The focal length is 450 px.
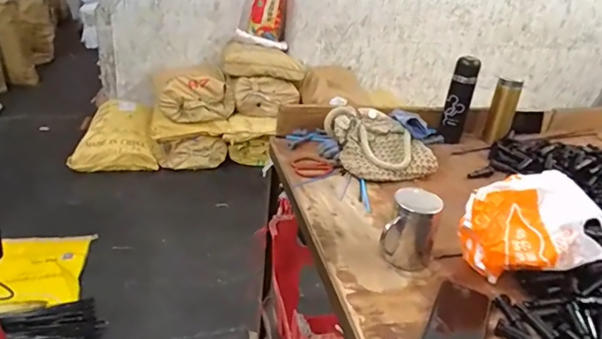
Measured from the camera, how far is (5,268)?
1579 mm

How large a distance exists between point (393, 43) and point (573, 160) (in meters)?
1.649

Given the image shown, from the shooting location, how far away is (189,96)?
2184mm

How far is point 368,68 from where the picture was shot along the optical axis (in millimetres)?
2612

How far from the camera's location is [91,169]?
2.192 metres

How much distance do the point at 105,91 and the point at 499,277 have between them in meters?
2.437

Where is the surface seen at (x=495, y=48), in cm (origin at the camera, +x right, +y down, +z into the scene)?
(111.9, -70.3, 268.3)

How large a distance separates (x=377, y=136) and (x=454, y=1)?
178.3 centimetres

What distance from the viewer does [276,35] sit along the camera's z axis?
247.5 cm

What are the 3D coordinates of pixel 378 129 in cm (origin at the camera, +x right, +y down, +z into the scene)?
(18.8, -10.0, 112.4)

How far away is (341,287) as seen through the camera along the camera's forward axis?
71.8 centimetres

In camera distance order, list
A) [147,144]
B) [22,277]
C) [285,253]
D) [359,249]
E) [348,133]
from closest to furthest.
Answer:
[359,249] < [348,133] < [285,253] < [22,277] < [147,144]

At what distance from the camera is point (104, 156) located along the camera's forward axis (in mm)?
2205

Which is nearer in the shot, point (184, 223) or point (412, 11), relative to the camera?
point (184, 223)

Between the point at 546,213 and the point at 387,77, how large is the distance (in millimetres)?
2042

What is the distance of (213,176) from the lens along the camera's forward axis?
2.326 m

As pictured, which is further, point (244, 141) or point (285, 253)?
point (244, 141)

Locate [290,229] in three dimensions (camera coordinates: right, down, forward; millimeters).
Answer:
(-32, 160, 1216)

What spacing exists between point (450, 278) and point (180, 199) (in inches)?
62.54

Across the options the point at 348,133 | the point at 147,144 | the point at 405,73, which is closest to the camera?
the point at 348,133

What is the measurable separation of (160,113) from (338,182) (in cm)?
147.6

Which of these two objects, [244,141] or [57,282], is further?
[244,141]

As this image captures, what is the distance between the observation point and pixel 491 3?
8.441ft
